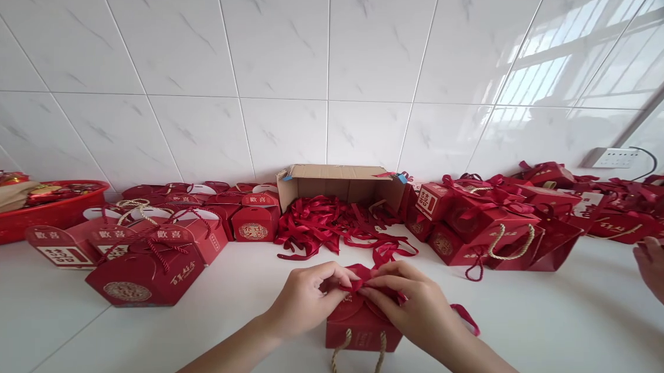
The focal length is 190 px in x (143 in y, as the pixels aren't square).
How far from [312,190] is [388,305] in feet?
1.783

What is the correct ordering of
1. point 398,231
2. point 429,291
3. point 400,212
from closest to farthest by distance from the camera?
point 429,291, point 398,231, point 400,212

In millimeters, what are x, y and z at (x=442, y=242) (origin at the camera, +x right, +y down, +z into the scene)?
(257, 173, 422)

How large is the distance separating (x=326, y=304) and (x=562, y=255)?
20.96 inches

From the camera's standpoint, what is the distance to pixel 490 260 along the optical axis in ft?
1.316

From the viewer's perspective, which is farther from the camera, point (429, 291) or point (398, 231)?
point (398, 231)

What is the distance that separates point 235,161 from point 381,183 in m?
0.518

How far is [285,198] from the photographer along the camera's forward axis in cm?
58.9

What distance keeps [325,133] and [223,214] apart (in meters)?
0.429

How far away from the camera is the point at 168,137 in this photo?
0.613m

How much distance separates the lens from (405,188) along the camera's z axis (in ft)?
1.809

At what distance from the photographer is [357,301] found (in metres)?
0.226

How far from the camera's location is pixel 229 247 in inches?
17.50

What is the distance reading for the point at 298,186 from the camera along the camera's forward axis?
27.17 inches

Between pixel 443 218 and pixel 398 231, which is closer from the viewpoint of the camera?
pixel 443 218

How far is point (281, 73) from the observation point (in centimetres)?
52.3

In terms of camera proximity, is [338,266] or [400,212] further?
[400,212]

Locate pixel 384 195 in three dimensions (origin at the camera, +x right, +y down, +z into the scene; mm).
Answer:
(186, 44, 650)

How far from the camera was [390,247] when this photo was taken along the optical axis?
0.443 m

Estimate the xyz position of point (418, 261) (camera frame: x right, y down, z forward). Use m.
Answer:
(0.196, 0.228, 0.409)

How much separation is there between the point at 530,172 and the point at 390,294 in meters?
0.857

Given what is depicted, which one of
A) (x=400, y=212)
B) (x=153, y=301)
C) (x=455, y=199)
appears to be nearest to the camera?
(x=153, y=301)

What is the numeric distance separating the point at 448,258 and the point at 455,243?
0.194 ft
